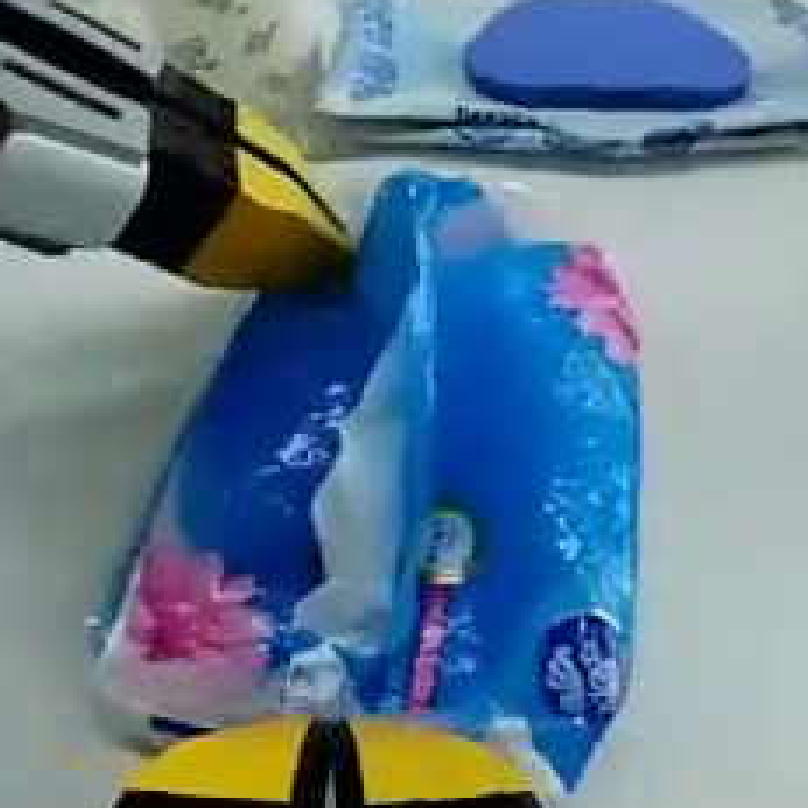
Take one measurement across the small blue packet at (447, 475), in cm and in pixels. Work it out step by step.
Actual size ≈ 9.9 cm
Edges: (178, 437), (636, 502)
Size in pixels = sqrt((636 - 178)^2 + (502 - 437)^2) = 463 px
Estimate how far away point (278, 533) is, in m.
0.138
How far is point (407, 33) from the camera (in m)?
0.269
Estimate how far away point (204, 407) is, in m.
0.171
